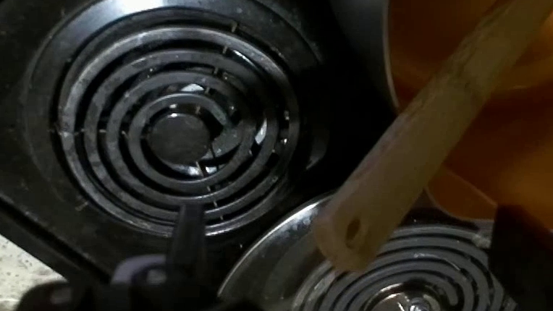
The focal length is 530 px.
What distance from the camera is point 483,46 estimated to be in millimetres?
189

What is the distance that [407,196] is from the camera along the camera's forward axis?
0.176 meters

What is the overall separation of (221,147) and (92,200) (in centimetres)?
9.5

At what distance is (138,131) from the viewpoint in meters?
0.314

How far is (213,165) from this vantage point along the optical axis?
0.338 m

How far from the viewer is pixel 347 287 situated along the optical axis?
409 millimetres

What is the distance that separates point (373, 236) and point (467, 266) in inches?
10.76

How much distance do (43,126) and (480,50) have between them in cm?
24.2

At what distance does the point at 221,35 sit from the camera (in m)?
0.291

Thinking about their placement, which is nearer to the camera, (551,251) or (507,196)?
(551,251)

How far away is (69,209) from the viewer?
1.144ft

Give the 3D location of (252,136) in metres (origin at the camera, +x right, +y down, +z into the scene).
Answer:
(-0.015, -0.012, 0.328)

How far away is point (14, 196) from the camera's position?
1.107 ft

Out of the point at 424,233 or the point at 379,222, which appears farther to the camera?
the point at 424,233

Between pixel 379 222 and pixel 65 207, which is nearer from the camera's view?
pixel 379 222

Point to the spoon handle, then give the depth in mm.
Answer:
[452,85], 183 mm

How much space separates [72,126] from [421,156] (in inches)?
8.27

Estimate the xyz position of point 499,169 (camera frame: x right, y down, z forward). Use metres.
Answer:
(0.104, 0.007, 0.255)
